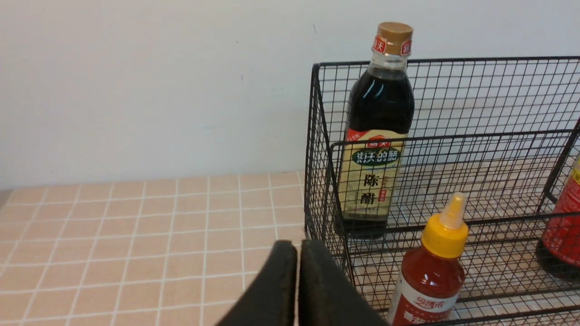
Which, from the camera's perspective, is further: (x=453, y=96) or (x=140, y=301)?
(x=453, y=96)

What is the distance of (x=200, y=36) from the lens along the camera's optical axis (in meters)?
0.529

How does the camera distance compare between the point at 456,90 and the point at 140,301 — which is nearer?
the point at 140,301

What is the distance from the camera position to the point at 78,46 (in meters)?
0.509

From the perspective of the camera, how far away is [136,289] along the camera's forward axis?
0.472 metres

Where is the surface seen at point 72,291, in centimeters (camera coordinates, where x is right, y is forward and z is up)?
(-24.8, 46.6, -14.0)

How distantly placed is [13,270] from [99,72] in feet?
0.861

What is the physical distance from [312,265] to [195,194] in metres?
0.531

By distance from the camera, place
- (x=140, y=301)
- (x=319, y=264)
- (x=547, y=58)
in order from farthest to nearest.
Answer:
(x=547, y=58) → (x=140, y=301) → (x=319, y=264)

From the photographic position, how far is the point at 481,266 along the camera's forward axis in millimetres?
522

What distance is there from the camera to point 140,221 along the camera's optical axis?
0.558 m

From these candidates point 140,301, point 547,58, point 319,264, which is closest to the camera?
point 319,264

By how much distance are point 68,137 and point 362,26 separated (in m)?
0.439

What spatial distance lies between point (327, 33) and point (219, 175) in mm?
269

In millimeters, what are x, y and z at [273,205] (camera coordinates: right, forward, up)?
(-27, 598, -55)

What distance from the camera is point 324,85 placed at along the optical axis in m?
0.598

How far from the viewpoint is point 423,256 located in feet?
1.072

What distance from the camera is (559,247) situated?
18.17 inches

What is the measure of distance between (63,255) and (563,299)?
604 mm

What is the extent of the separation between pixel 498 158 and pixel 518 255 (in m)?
0.230

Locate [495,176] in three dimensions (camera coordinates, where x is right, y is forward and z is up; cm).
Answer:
(33.4, 67.4, -1.4)

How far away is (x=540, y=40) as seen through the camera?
62.2 cm
